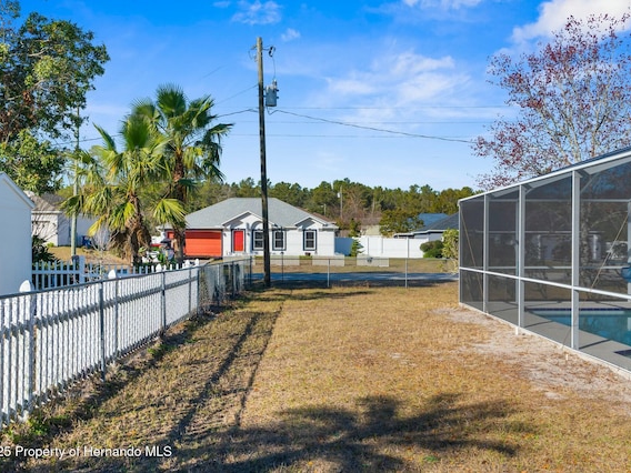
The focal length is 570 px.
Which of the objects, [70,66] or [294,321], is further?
[70,66]

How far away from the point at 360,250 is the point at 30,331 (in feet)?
128

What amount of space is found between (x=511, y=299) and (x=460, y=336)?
279 centimetres

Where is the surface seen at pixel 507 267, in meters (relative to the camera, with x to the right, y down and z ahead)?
(4.16, 0.66, 12.38)

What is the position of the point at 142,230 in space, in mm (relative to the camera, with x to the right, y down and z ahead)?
(-3566, -126, 11900)

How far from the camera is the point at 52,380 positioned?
543 cm

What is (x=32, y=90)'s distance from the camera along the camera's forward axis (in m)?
16.8

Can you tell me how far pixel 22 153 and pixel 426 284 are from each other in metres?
14.1

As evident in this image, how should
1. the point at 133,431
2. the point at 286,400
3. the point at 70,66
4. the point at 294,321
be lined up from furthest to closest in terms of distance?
the point at 70,66 > the point at 294,321 > the point at 286,400 > the point at 133,431

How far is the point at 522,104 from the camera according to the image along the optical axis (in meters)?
18.3

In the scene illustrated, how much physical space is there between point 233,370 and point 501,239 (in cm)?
752

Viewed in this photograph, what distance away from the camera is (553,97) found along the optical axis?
1793cm

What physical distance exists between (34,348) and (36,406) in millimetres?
521

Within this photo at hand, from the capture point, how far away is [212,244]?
3925 cm

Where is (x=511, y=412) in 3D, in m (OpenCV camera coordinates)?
(1.91, 1.72, 5.56)

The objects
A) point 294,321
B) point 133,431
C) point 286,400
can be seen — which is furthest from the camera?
point 294,321

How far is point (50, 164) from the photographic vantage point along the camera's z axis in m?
16.1

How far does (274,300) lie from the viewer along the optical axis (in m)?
16.1

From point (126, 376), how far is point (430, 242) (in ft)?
119

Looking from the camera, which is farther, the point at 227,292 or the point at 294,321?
the point at 227,292

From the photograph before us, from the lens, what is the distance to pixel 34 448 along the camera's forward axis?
442 centimetres

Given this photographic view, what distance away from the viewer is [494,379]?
6994 mm

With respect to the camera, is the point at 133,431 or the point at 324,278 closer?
the point at 133,431
